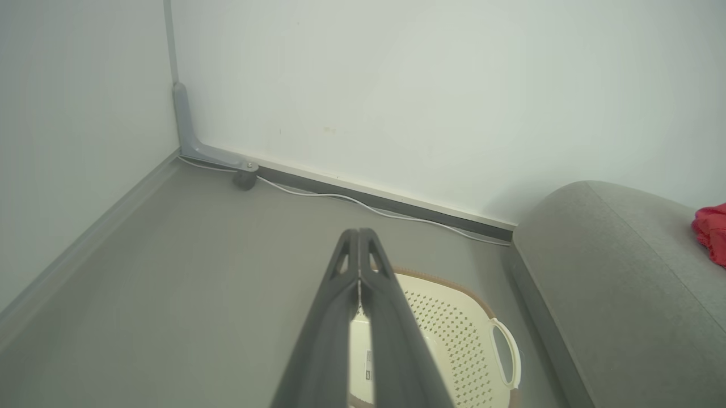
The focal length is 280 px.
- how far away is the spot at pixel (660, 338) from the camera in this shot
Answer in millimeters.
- Maybe 378 millimeters.
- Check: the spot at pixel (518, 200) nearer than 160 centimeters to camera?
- yes
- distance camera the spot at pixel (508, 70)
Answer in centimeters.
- 60.8 centimeters or so.
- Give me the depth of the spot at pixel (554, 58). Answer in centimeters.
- The depth is 58.4 centimeters.
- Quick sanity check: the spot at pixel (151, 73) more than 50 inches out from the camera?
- no
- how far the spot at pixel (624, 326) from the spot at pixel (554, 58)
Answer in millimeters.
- Straight line: 547 millimeters.
